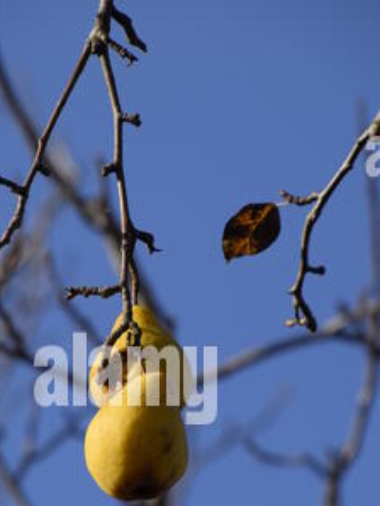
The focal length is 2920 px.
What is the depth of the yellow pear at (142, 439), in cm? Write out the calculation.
Endpoints: (126, 390), (126, 501)
True size ~ 5.8 cm
Apparent size = 501 - 390 = 111 px
Distance = focal length * true size / apparent size = 2920 * 5.8 / 111 = 152.6 cm
